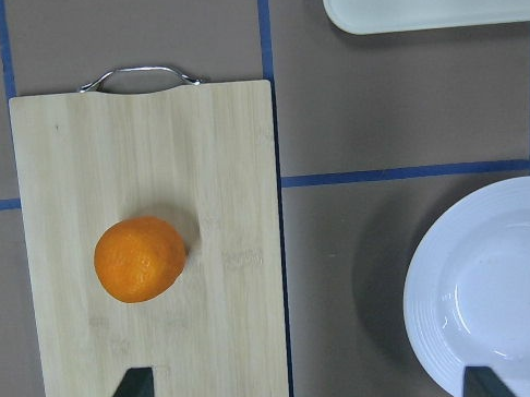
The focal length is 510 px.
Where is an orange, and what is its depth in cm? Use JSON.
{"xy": [139, 253], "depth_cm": 41.7}
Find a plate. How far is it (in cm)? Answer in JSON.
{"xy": [507, 288], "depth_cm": 48.2}
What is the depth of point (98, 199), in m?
0.48
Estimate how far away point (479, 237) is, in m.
0.46
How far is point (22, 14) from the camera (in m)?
0.46
